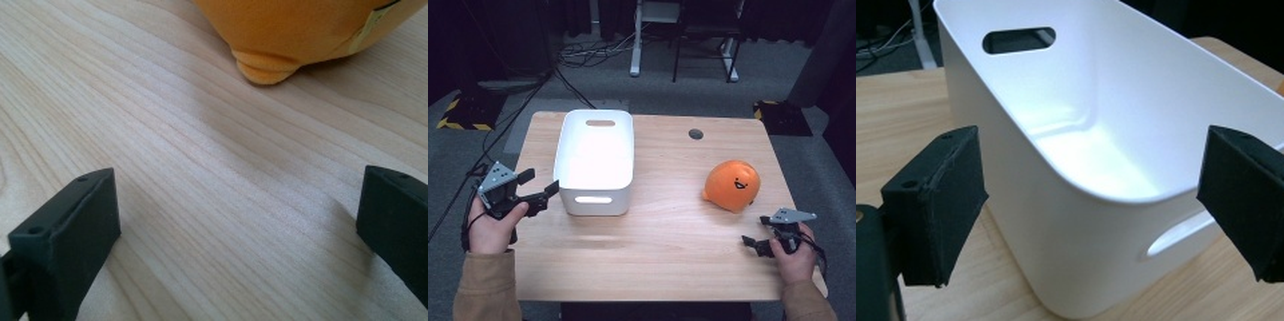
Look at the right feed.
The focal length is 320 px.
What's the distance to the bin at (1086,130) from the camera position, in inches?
15.9 in
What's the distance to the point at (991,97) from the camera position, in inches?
7.3 in
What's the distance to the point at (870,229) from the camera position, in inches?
2.6 in
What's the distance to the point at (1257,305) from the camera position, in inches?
10.7 in
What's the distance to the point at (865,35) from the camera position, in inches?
69.5 in
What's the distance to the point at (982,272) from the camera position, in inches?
10.1 in
